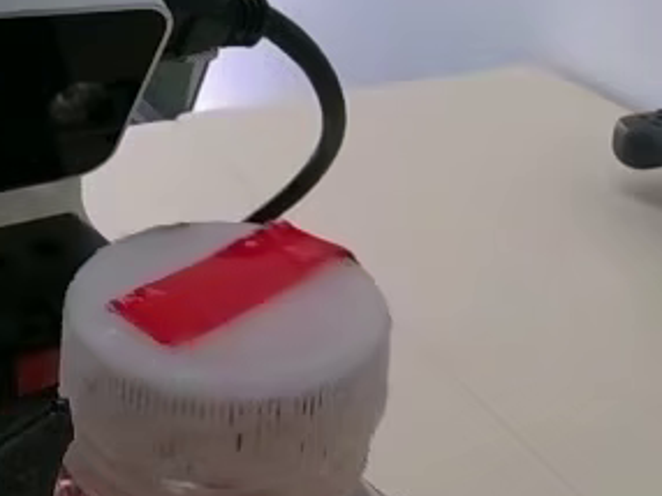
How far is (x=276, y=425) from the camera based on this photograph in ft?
0.336

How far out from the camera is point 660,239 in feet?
2.075

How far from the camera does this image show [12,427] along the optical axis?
0.277ft

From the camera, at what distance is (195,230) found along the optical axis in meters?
0.128

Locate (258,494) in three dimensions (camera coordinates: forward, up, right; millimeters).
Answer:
(106, -29, -9)

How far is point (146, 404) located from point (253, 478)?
15mm

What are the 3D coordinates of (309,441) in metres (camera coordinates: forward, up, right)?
(0.105, -0.023, -0.003)

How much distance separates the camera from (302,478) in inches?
4.24

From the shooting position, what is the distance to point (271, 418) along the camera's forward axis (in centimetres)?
10.2

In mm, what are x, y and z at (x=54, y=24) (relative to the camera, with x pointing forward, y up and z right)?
(133, 32, -40)

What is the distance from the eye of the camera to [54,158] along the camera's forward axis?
0.519 ft

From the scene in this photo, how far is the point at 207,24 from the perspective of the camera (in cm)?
17.1

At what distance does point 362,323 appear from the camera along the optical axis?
11.4 cm
